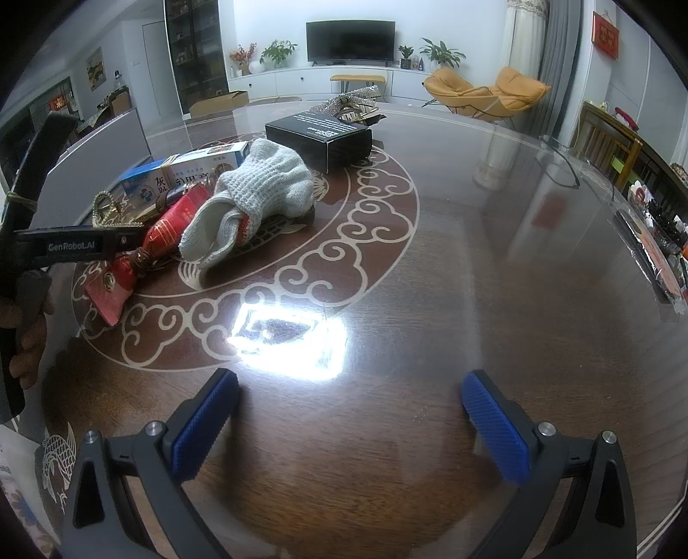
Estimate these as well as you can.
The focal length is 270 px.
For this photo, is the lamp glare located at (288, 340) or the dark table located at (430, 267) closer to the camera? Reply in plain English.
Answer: I'd say the lamp glare.
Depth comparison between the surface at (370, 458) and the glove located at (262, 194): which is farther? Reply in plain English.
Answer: My answer is the glove located at (262, 194).
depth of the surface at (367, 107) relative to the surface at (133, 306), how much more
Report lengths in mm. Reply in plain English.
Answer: 113 millimeters, approximately.
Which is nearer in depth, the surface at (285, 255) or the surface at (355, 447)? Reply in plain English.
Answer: That's the surface at (355, 447).
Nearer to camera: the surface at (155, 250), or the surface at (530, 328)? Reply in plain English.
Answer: The nearer one is the surface at (530, 328).
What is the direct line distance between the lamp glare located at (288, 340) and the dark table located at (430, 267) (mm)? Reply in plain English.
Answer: It comes to 100 millimeters.
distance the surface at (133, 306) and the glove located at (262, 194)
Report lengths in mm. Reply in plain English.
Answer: approx 128 millimeters
